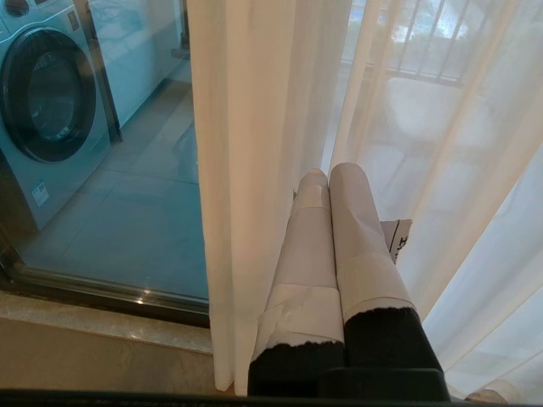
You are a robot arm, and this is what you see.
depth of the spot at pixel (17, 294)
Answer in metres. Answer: Approx. 1.26 m.
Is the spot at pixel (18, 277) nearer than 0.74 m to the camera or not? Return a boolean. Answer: False
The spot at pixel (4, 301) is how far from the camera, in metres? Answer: Approx. 1.23 m.
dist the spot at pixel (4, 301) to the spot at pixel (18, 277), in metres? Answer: Approx. 0.09 m.
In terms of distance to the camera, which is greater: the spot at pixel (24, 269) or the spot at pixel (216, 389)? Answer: The spot at pixel (24, 269).
